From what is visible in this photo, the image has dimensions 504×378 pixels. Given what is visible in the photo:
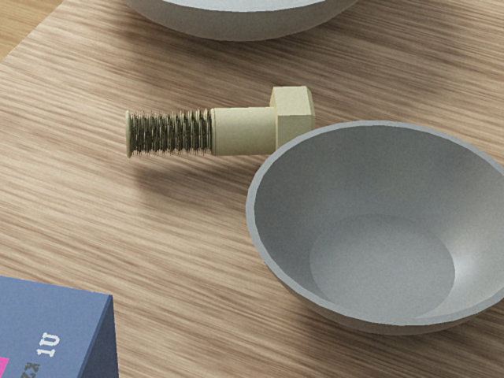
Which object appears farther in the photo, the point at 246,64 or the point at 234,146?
the point at 246,64

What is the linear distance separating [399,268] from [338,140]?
0.056m

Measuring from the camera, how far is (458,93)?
19.85 inches

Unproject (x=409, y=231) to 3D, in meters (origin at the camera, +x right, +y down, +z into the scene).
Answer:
(0.061, 0.016, 0.434)

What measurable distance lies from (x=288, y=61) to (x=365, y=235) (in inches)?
4.67

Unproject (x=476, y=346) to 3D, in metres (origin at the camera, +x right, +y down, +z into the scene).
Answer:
(0.080, 0.056, 0.398)

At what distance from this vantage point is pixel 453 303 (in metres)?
0.403

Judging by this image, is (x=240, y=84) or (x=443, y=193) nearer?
(x=443, y=193)

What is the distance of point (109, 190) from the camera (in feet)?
1.478

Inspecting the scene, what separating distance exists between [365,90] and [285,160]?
0.306ft

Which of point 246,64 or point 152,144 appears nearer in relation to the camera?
point 152,144

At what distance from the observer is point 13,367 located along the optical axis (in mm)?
294

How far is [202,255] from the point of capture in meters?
0.426

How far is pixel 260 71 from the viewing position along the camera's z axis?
511 millimetres

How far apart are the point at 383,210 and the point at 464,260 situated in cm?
3.9

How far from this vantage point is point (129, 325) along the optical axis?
40.0cm

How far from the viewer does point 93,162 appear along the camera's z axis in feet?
1.517
